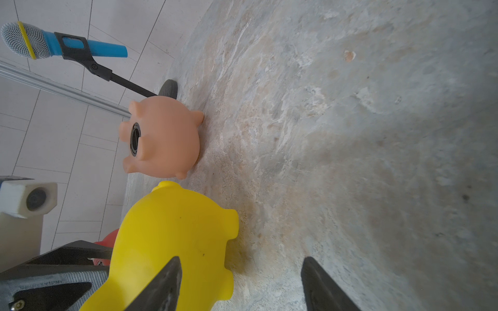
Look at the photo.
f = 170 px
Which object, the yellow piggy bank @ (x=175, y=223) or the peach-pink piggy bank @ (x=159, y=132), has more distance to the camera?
peach-pink piggy bank
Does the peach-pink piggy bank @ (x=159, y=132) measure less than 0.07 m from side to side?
No
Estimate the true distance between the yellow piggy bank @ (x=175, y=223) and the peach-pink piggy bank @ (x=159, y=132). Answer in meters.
0.132
